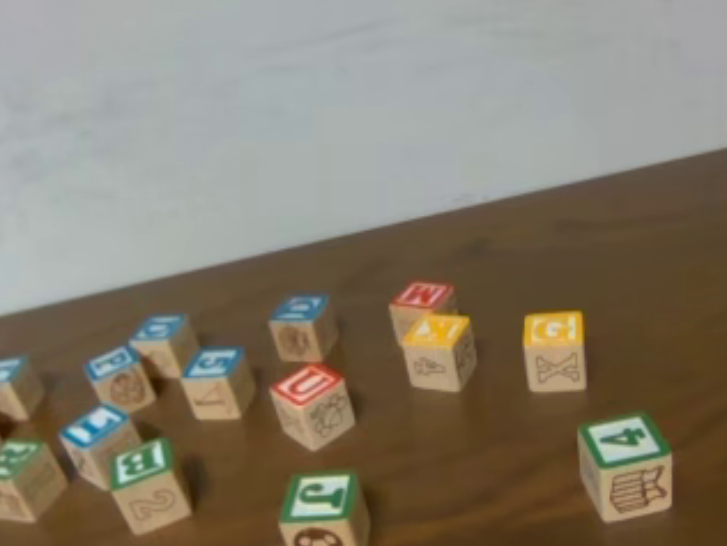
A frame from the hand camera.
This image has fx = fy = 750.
- What's the actual width across the pale pineapple block near 148,487 (inches)? Format: JSON
- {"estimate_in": 1.3}
- I'm wondering whether the wooden block near 311,397 is less wide than 3.3 inches. Format: JSON
- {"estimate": true}
- How far is it from the wooden block near 311,397 over to the pale pineapple block near 148,487 (inches)? Format: JSON
- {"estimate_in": 3.5}
